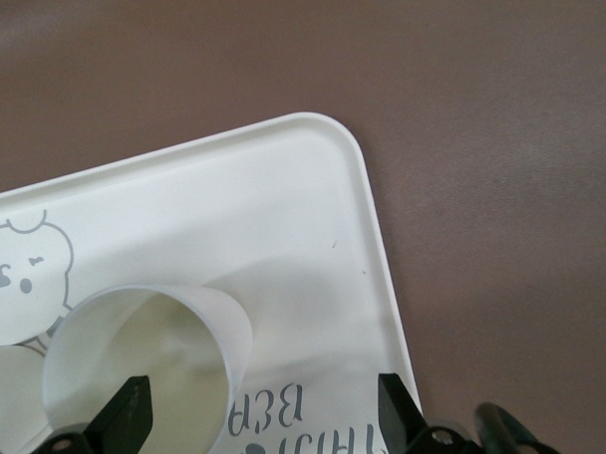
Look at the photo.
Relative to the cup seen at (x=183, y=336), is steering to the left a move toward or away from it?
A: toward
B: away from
A
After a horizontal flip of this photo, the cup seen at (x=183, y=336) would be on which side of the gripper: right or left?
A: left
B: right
B
